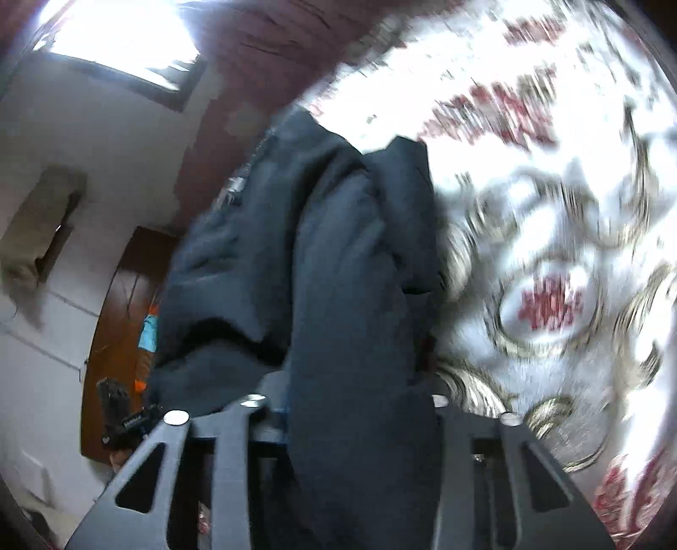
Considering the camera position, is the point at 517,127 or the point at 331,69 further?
the point at 331,69

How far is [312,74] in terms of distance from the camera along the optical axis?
748mm

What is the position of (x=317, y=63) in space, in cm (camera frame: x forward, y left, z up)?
(70.8, 8.4, 81.6)

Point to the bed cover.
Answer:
(550, 212)

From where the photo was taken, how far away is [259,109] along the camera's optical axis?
891mm

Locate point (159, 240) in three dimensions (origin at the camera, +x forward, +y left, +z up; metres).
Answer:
(1.339, 1.133, 0.269)

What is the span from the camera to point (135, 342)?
39.68 inches

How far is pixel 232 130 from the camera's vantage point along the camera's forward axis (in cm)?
97.0

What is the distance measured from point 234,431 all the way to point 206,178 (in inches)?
55.97

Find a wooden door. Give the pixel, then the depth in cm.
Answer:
(123,305), 104.1 cm

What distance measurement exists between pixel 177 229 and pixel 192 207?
0.230m

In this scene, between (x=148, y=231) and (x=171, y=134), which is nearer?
(x=171, y=134)

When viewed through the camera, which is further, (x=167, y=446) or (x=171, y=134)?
(x=171, y=134)

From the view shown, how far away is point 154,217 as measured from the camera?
129.6cm

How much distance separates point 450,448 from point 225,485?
0.059m

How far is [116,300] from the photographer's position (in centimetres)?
102.5

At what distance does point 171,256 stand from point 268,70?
117.3 cm

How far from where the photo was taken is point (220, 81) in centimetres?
75.7

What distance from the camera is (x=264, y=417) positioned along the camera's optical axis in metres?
0.082
